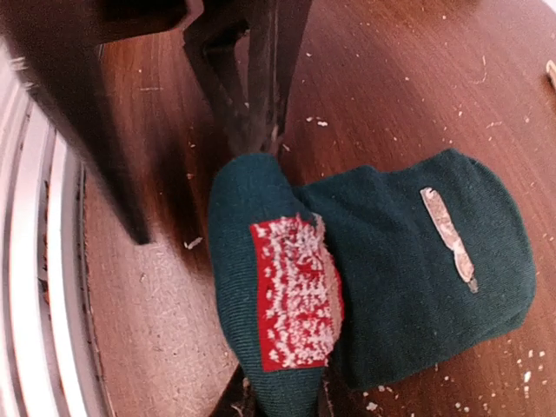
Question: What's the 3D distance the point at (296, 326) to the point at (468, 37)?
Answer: 27 cm.

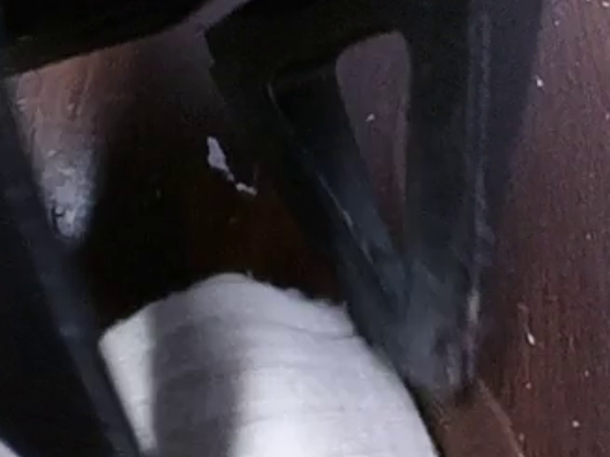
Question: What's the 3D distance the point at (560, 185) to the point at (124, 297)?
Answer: 10 cm.

